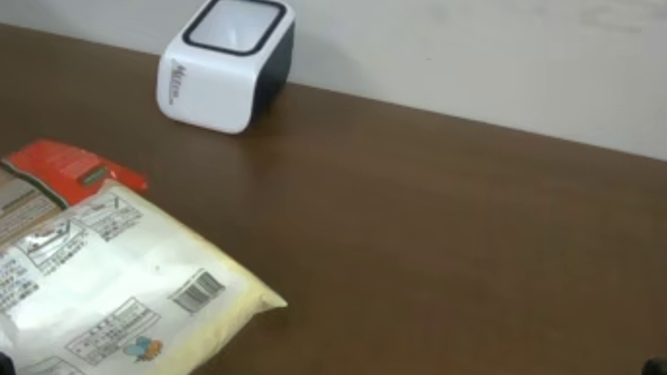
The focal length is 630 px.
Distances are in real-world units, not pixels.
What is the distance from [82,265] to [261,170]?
8.40 inches

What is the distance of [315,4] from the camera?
0.616 meters

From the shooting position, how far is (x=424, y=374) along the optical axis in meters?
0.341

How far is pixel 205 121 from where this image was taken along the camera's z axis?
54.3 cm

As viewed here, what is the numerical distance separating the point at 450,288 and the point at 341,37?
315 millimetres

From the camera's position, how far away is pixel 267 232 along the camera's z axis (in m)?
0.432

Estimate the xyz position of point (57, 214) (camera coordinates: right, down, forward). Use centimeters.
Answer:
(-15.5, 1.5, 35.3)

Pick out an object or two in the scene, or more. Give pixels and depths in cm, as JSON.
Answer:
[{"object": "bag", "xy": [41, 304], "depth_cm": 28.7}]

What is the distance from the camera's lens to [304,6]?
0.621 metres

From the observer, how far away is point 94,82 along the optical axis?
1.992 ft

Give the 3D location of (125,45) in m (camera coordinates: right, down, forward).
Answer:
(-0.236, -0.161, 0.704)

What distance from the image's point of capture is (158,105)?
582 mm

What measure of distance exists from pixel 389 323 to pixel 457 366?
46 mm

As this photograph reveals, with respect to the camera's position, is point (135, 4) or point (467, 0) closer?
point (467, 0)

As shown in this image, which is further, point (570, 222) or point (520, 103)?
point (520, 103)

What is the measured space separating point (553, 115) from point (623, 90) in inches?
2.55

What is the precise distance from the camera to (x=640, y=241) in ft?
1.549

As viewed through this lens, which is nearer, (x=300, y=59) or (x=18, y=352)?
(x=18, y=352)
